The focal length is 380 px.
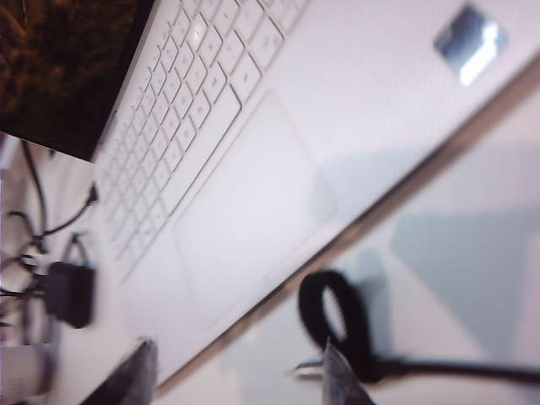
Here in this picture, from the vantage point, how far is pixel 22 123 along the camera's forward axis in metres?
0.319

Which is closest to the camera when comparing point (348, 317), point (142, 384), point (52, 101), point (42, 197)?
point (142, 384)

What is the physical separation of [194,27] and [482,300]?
201 mm

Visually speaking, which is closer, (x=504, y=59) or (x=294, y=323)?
(x=504, y=59)

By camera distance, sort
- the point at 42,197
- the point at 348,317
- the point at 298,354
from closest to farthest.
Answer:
the point at 348,317
the point at 298,354
the point at 42,197

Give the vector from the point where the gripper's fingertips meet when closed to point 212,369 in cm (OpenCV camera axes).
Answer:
(-2.6, 5.6, 11.8)

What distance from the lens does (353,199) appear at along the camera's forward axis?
5.65 inches

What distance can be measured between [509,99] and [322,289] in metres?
0.094

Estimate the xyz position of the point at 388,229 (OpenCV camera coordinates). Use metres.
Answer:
(0.041, 0.010, 0.139)

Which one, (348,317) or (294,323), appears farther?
(294,323)

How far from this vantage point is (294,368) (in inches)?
6.68

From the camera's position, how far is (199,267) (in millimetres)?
219

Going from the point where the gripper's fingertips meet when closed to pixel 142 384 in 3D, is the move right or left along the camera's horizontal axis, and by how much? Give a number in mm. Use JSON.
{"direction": "left", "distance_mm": 19}

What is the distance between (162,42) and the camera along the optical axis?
0.831ft

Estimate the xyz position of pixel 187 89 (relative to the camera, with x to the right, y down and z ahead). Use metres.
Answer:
(-0.052, -0.067, 0.230)

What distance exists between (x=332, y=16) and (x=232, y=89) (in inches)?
2.63

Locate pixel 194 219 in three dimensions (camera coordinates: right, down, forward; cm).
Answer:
(-4.7, 1.1, 22.4)

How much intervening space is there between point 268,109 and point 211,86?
0.051 metres

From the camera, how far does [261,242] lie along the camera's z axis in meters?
0.181

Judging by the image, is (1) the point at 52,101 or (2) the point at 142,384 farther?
(1) the point at 52,101

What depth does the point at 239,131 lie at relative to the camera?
0.194 meters

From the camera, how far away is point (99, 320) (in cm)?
34.2

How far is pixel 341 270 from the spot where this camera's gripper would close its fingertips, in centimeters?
6.9

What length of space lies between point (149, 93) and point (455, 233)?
22.2 cm

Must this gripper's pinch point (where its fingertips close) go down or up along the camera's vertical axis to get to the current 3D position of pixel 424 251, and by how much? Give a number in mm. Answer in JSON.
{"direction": "up", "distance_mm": 20}

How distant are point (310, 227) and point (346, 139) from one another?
1.53 inches

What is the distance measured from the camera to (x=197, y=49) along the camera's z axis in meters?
0.221
